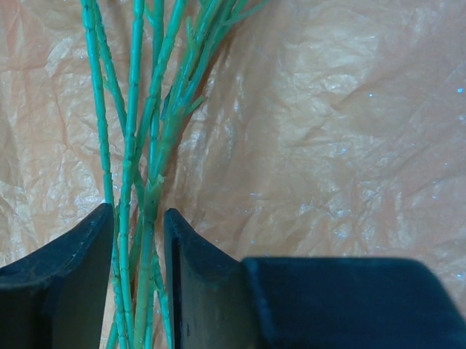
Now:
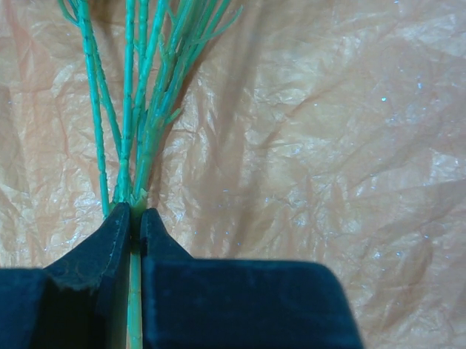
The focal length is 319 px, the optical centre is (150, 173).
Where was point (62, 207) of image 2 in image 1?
[61, 205]
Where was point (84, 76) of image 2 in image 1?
[85, 53]
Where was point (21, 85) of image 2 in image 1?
[9, 61]
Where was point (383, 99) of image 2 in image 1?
[459, 90]
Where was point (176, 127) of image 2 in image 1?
[196, 117]
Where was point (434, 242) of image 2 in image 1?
out of view
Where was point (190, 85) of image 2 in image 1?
[215, 67]
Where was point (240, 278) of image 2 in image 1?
on the gripper
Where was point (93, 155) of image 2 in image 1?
[96, 147]
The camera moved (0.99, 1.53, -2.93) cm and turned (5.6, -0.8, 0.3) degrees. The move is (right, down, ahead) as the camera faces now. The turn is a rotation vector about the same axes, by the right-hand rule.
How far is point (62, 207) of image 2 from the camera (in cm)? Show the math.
In image 1: (61, 205)
Lens distortion: small
With the camera's turn undone = (61, 205) rotated by (-5.6, 0.8, -0.3) degrees = (65, 237)
Disparity in y = 237 - 207 = 30 px
Pixels from centre = 237 - 173 = 64 px
Depth = (focal length * move down - pixels from centre * move ahead) / disparity = (319 * 1.53 - 64 * (-2.93)) / 30 = (488.07 - (-187.52)) / 30 = 675.59 / 30 = 22.5 cm
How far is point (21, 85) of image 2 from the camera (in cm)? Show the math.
In image 1: (9, 61)
Lens distortion: small
With the camera's turn undone = (9, 61) rotated by (-5.6, 0.8, -0.3) degrees = (18, 96)
Disparity in y = 96 - 85 = 11 px
Pixels from centre = 96 - 173 = -77 px
Depth = (focal length * move down - pixels from centre * move ahead) / disparity = (319 * 1.53 - (-77) * (-2.93)) / 11 = (488.07 - 225.61) / 11 = 262.46 / 11 = 23.9 cm
